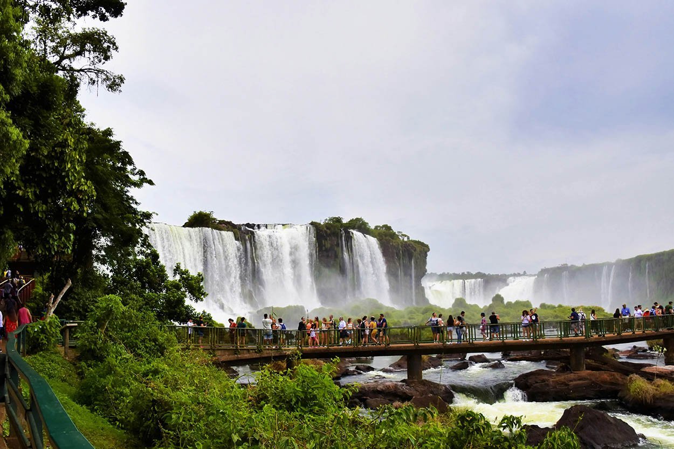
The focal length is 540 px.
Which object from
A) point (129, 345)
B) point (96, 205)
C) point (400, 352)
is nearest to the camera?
point (129, 345)

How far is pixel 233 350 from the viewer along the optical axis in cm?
1925

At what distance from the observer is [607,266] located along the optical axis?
75.2 meters

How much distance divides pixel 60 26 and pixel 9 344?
1475 cm

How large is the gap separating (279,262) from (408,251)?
2915 centimetres

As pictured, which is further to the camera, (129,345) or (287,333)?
(287,333)

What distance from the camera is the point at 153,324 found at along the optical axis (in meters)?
16.1

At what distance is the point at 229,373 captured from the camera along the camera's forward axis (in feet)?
71.5

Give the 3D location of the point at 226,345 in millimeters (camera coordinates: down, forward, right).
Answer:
(4337, 19281, -3979)

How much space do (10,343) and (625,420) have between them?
17473 millimetres

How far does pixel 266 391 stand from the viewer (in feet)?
26.1

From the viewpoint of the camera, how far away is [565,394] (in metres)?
19.8

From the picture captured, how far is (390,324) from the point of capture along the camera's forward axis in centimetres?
4353

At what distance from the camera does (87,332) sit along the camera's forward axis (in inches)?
547

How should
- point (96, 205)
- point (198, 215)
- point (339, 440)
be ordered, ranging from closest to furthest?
point (339, 440) < point (96, 205) < point (198, 215)

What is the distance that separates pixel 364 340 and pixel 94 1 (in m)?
14.5

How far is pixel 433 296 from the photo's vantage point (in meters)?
77.1

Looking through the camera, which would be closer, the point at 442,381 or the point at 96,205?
the point at 96,205

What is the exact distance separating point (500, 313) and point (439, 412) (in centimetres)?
4388

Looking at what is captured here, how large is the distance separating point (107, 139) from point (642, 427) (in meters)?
19.9

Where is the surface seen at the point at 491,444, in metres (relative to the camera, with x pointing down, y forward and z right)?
(2.42, 5.89, 1.69)

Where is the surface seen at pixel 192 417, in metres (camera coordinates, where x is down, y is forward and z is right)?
(2.36, 6.57, -1.76)

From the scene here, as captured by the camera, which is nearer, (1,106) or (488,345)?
(1,106)
